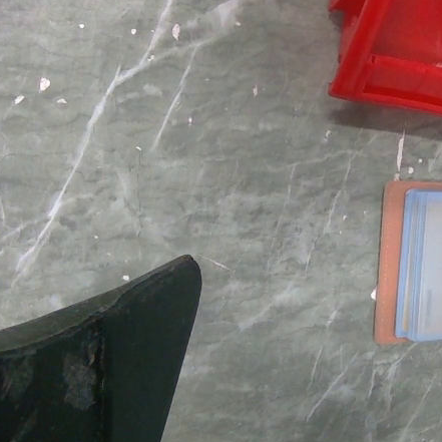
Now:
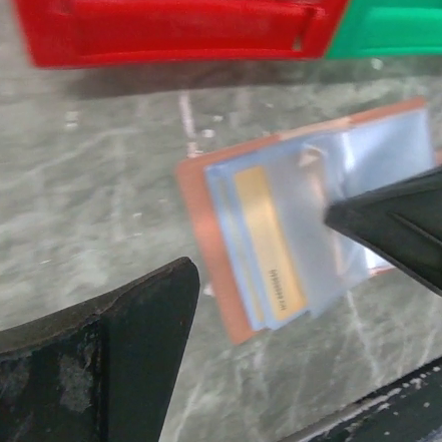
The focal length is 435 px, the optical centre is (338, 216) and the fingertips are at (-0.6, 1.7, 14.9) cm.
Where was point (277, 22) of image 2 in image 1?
out of view
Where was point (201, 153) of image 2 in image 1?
[404, 182]
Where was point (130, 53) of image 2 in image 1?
[392, 98]
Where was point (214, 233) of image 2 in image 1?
[396, 247]
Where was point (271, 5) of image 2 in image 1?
out of view
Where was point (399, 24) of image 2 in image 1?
out of view
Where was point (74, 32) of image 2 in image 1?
[368, 76]
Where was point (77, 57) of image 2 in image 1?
[360, 93]
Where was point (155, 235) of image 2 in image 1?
[351, 236]
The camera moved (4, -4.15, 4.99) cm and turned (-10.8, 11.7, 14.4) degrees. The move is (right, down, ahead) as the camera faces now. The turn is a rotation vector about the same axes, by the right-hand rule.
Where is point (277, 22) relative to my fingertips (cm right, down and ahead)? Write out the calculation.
Match in image 1: out of view, so can't triangulate
Depth by eye ~ 18.2 cm
Right of the camera = (x - centre x) * depth / focal length = (277 - 338) * 18.2 / 435 = -2.6 cm
Down from the camera = (y - centre y) * depth / focal length = (22 - 216) * 18.2 / 435 = -8.1 cm
Offset = (right, down, depth) - fingertips = (-2.6, -8.1, 18.2) - (-0.6, 1.7, 14.9) = (-2.0, -9.8, 3.3) cm
Between the fingers? no
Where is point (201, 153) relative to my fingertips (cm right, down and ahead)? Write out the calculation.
Match in image 1: (404, 182)
Lens distortion: small
With the camera's turn undone = (404, 182) rotated by (10.8, -11.7, -14.4) degrees = (295, 94)
Parallax in x = 295 - 201 = 94 px
Pixels from centre = 295 - 338 = -43 px
Depth = (focal length * move right - pixels from centre * move ahead) / parallax = (435 * 4 - (-43) * 4.99) / 94 = (1740 - (-214.57)) / 94 = 1954.57 / 94 = 20.8 cm
Right of the camera = (x - centre x) * depth / focal length = (201 - 338) * 20.8 / 435 = -6.6 cm
Down from the camera = (y - centre y) * depth / focal length = (153 - 216) * 20.8 / 435 = -3.0 cm
Offset = (right, down, depth) - fingertips = (-6.6, -3.0, 20.8) - (-0.6, 1.7, 14.9) = (-6.0, -4.7, 5.9) cm
Between the fingers? no
